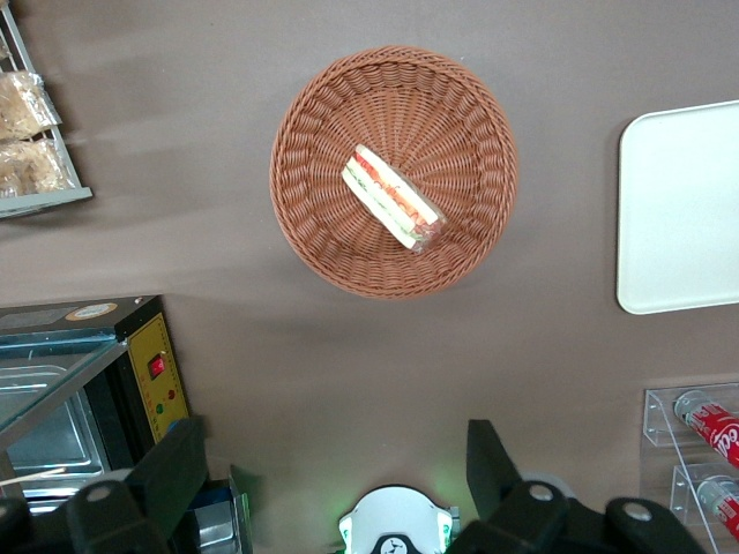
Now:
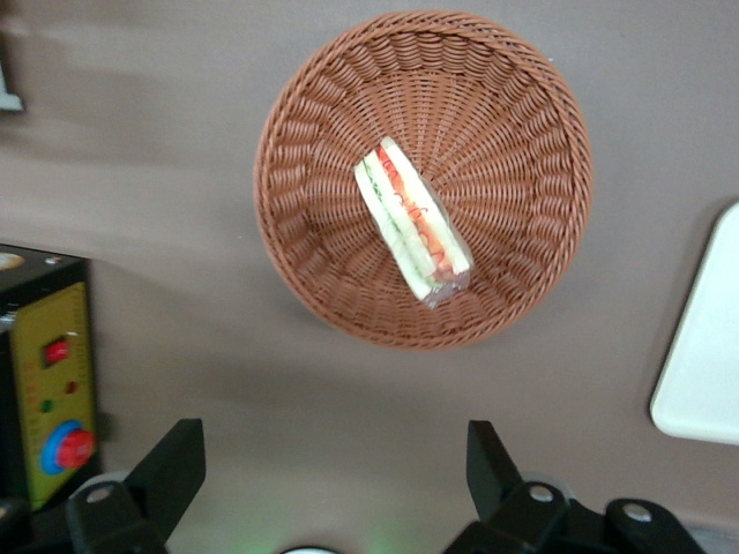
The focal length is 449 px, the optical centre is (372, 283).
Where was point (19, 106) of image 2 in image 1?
[90, 194]
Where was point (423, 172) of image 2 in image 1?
[391, 163]
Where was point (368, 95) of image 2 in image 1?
[338, 118]
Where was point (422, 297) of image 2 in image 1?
[410, 246]
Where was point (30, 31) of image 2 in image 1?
[88, 138]
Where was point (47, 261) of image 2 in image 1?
[135, 301]
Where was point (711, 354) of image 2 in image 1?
[650, 243]
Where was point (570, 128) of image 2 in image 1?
[486, 104]
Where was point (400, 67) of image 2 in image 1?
[355, 93]
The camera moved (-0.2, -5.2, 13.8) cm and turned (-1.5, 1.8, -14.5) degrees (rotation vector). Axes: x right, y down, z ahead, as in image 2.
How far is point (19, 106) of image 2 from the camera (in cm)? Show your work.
In image 1: (90, 194)
Lens distortion: small
Corrected for the turn = (90, 194) rotated by (1.5, -1.8, 14.5) degrees = (102, 108)
Parallax in x = 102 - 19 = 83 px
Pixels from centre = 102 - 372 = -270 px
Depth = (focal length · move right - pixels from centre · move ahead) / parallax = (449 · (-0.2) - (-270) · 13.8) / 83 = (-89.8 - (-3726)) / 83 = 3636.2 / 83 = 43.8 cm
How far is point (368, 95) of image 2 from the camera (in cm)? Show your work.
In image 1: (338, 118)
Lens distortion: small
Corrected for the turn = (338, 118) rotated by (1.5, -1.8, 14.5) degrees = (368, 99)
Parallax in y = 99 - 95 = 4 px, too small to triangulate
Estimated depth ≈ 40.8 cm
